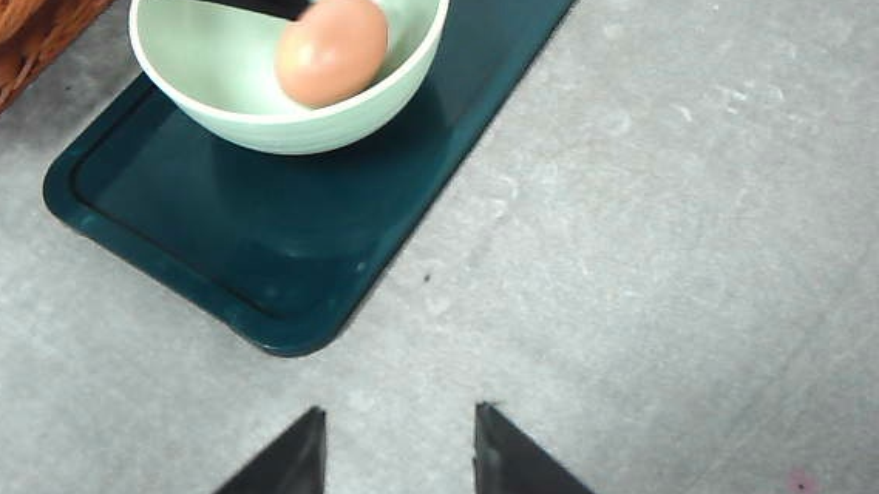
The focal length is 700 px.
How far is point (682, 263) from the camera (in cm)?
29.4
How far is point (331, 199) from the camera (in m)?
0.32
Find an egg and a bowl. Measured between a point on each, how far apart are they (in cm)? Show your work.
Egg: pixel (331, 50), depth ≈ 29.8 cm
Bowl: pixel (207, 53), depth ≈ 32.0 cm
Gap in the image plane ≈ 5.9 cm
Depth gap = 32.0 - 29.8 = 2.2 cm
Total distance = sqrt(gap in the image plane^2 + depth gap^2) = sqrt(5.9^2 + 2.2^2) = 6.3 cm
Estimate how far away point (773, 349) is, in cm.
27.5
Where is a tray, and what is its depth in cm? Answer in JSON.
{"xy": [277, 243], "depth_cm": 30.8}
